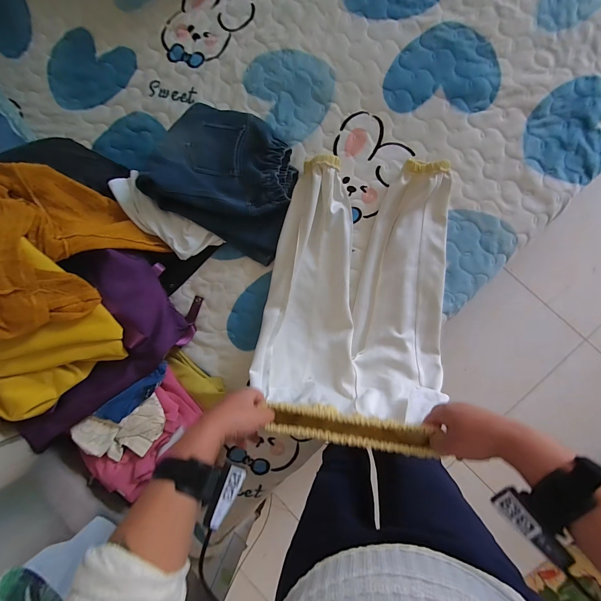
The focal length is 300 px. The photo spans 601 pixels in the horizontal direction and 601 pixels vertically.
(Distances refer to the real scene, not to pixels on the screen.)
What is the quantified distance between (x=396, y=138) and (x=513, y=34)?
343 mm

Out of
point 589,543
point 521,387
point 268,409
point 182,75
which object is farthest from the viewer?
point 521,387

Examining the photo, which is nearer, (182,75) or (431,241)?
(431,241)

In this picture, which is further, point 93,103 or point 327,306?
point 93,103

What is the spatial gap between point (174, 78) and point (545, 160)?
943 millimetres

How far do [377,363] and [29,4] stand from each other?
4.403 feet

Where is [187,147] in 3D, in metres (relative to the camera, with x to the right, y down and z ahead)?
(-0.265, -0.360, 0.713)

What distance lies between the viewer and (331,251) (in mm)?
735

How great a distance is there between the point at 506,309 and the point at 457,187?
595mm

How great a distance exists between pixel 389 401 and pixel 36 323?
71.4cm

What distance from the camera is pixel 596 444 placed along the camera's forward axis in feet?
3.354

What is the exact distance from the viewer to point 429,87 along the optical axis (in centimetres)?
73.3

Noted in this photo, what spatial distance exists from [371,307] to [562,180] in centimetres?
51.8

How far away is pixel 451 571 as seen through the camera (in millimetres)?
289

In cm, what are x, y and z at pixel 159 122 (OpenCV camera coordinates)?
(-36.9, -46.5, 79.5)

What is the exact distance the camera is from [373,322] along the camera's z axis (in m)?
0.722

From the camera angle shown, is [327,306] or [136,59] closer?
[327,306]

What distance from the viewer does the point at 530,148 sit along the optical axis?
0.702 meters

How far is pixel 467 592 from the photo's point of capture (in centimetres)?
26.3

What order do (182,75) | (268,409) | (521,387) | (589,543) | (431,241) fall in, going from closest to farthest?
(589,543) < (268,409) < (431,241) < (182,75) < (521,387)

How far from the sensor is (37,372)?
2.138 ft

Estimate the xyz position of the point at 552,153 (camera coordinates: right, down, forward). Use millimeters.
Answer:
(579, -338, 695)

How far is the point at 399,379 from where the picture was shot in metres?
0.670
